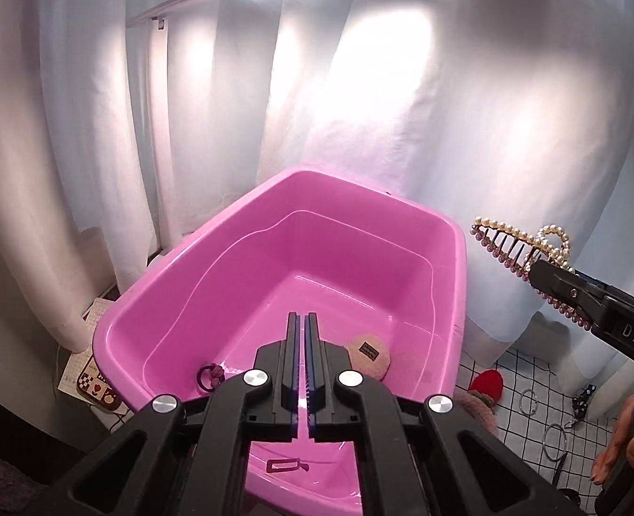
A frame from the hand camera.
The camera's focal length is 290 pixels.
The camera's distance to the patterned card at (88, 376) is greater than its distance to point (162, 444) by 23.2 cm.
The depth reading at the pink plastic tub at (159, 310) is 22.7 cm.
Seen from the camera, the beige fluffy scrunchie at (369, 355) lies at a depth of 35.0 cm.
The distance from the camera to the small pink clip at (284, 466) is 27.1 cm.
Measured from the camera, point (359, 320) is 44.4 cm away.
